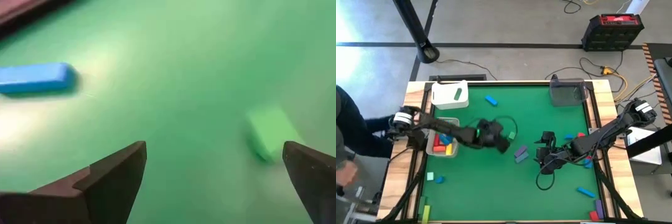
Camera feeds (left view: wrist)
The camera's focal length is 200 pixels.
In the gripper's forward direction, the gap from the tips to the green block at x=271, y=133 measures 37 mm.
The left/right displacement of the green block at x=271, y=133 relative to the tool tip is 43 mm right.
